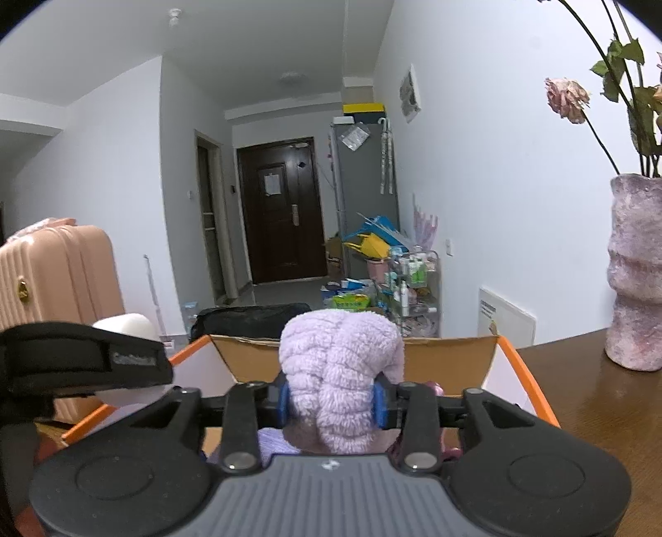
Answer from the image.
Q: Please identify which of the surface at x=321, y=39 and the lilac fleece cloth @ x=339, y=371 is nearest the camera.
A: the lilac fleece cloth @ x=339, y=371
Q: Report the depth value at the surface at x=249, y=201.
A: around 435.8 cm
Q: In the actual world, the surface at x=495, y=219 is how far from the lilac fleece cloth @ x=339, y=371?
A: around 116.0 cm
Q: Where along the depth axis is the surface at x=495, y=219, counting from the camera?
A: around 103.3 cm
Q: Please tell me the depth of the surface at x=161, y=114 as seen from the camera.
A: around 204.6 cm
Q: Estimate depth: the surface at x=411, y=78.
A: around 155.2 cm
